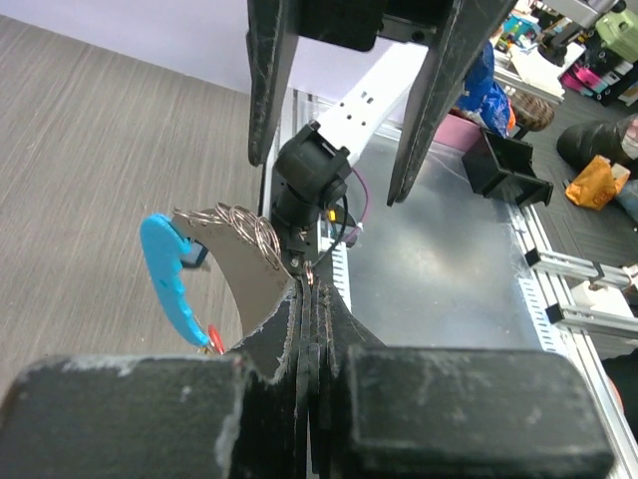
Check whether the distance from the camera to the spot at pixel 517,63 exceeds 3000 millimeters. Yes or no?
No.

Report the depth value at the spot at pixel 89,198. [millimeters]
Around 469 millimeters.

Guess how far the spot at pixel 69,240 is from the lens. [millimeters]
It's 431 millimeters away.

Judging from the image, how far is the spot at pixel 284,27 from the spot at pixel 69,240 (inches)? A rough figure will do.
Just about 16 inches.

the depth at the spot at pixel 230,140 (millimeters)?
That's 613 millimeters.

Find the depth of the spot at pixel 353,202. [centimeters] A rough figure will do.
Around 64 centimeters.

